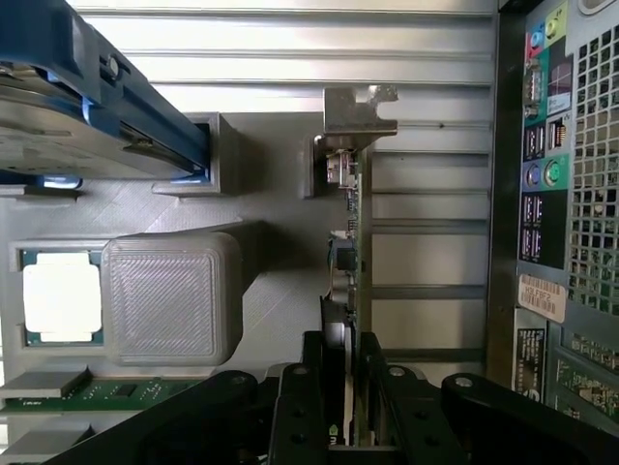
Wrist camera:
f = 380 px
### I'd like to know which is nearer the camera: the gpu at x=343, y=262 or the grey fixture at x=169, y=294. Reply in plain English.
Going with the grey fixture.

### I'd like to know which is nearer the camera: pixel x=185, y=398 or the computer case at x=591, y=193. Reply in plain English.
Going with pixel x=185, y=398.

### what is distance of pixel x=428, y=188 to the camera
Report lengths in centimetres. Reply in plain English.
I'd say 22.7 cm.

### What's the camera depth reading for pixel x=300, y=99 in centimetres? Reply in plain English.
It's 22.3 cm away.

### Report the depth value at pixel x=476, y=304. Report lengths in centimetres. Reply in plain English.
About 23.0 cm from the camera.

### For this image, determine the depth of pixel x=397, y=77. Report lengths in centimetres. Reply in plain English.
I'd estimate 22.3 cm.

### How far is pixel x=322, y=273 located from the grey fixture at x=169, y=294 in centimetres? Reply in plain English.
Somewhere around 14.7 cm.

